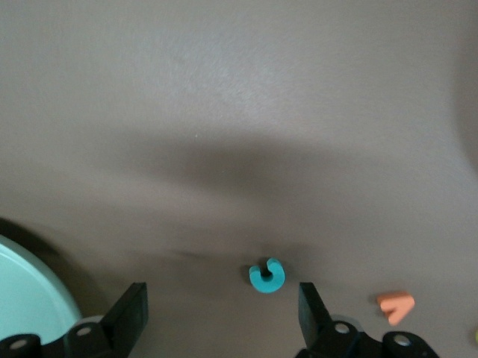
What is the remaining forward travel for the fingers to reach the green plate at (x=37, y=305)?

34 mm

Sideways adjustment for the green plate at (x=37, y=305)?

132 mm left

